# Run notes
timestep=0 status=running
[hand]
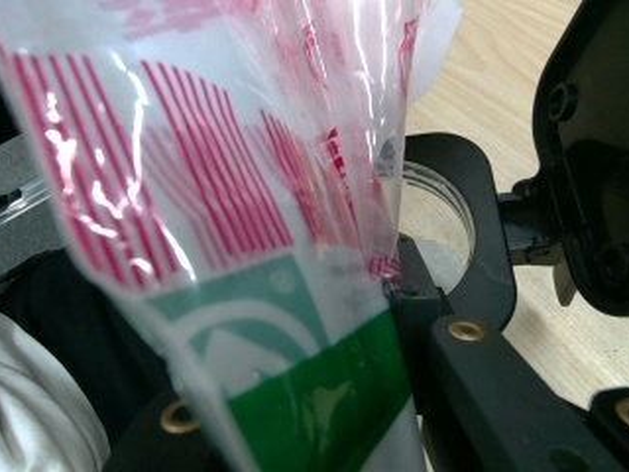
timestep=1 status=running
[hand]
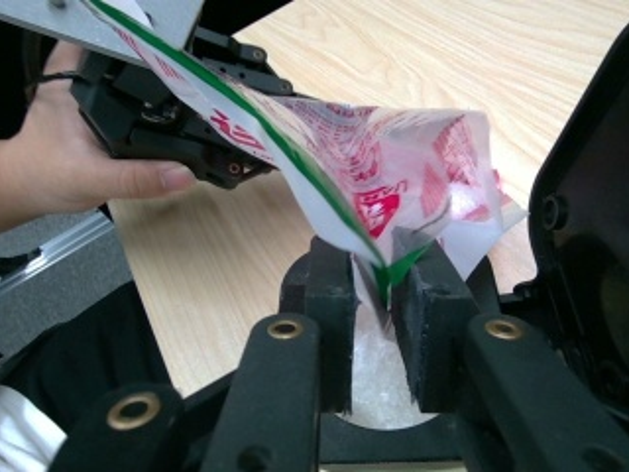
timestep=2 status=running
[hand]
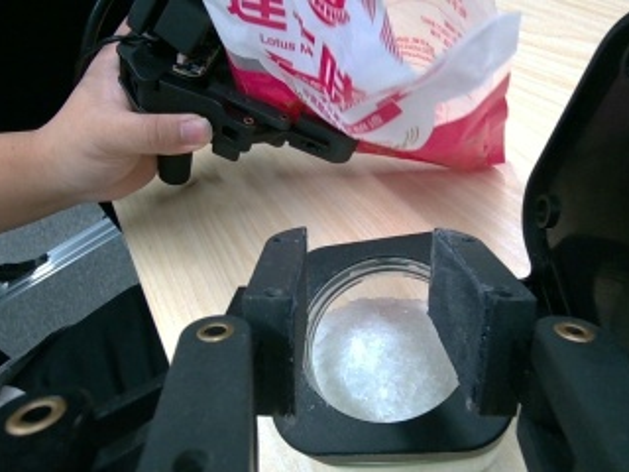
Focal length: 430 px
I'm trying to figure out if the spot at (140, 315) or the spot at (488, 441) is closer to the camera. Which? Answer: spot at (488, 441)
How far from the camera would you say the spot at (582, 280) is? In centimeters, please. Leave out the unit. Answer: 10.9
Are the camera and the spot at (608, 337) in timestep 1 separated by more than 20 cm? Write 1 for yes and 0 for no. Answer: 0
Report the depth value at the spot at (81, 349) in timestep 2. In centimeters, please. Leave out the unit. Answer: 36.2
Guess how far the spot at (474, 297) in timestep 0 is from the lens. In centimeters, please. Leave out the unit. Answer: 11.6
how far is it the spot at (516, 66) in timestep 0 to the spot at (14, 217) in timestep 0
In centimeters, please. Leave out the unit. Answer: 135.2
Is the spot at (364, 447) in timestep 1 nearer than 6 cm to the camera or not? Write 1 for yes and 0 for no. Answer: 0
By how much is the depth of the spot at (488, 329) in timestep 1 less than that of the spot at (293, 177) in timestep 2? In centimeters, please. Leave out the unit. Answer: 24.0
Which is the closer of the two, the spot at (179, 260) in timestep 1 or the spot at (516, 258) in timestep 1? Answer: spot at (516, 258) in timestep 1
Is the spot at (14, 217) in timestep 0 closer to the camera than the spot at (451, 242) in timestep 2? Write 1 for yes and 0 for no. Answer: 0
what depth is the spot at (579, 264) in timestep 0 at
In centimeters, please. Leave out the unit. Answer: 10.6
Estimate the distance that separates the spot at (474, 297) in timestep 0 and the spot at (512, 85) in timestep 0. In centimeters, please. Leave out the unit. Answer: 18.8
